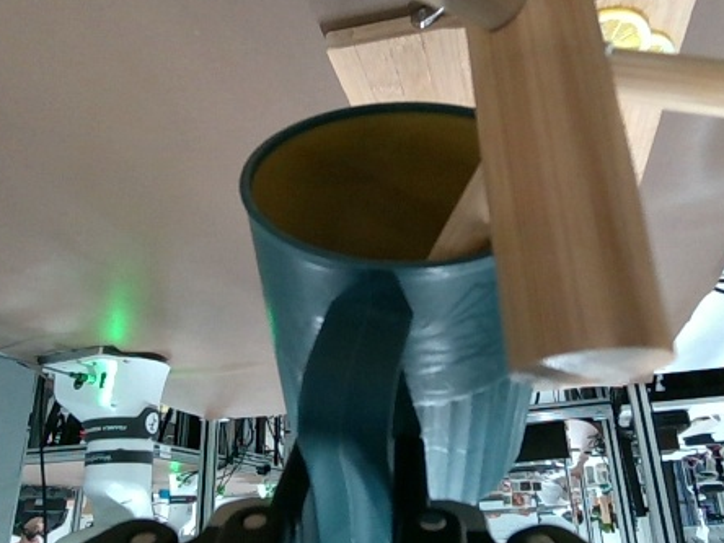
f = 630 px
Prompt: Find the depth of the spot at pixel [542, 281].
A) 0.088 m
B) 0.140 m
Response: A

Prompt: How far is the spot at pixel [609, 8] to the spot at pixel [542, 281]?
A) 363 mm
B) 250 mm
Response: A

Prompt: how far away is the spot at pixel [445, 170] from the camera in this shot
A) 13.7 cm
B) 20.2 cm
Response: B

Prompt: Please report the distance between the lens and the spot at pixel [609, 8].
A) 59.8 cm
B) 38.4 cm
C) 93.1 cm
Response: B

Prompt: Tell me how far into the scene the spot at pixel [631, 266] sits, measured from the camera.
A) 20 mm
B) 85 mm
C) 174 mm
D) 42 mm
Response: B

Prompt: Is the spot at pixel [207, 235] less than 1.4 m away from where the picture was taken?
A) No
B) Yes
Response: B

